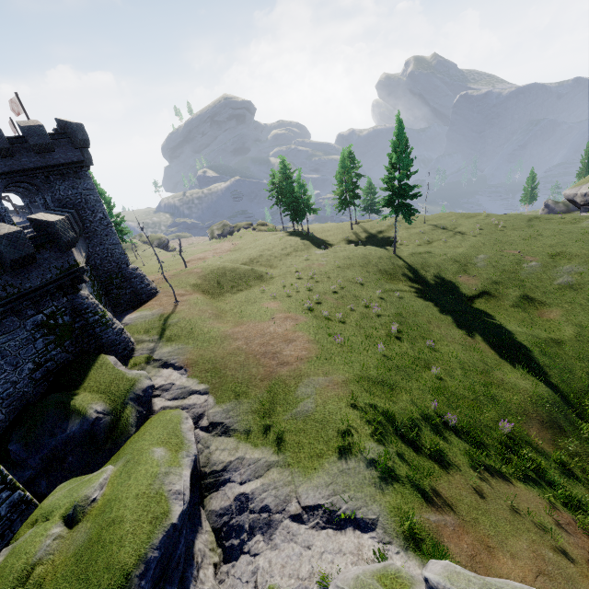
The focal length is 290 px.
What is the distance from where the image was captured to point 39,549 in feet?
30.2

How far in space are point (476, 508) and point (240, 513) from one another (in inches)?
357

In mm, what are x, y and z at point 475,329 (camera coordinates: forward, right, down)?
(24094, 14795, 2899)

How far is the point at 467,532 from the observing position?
32.9ft

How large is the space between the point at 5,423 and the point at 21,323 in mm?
5224

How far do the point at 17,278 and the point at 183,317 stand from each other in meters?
10.8

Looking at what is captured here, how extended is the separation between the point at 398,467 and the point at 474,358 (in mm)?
13256

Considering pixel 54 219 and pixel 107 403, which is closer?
pixel 107 403

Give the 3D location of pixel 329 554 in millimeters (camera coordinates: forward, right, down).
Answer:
(9148, 1072, 8076)

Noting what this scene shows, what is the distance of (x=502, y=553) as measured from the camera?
9.62 m

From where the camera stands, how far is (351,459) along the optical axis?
11.6 m

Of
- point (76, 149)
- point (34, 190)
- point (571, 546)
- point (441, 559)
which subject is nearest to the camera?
point (441, 559)

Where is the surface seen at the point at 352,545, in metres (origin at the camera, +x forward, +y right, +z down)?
(9.10, 1.78, 7.75)

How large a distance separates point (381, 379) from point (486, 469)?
596cm

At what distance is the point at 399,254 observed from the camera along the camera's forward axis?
122 feet

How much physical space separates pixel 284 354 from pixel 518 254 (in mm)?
30948

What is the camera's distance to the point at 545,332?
78.7 feet

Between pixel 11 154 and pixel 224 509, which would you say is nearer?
pixel 224 509

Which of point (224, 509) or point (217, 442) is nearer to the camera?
point (224, 509)

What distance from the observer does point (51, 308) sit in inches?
695

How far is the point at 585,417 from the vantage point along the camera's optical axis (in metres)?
17.7

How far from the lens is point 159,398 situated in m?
17.6

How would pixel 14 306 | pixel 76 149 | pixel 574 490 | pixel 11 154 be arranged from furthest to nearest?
pixel 76 149
pixel 11 154
pixel 14 306
pixel 574 490
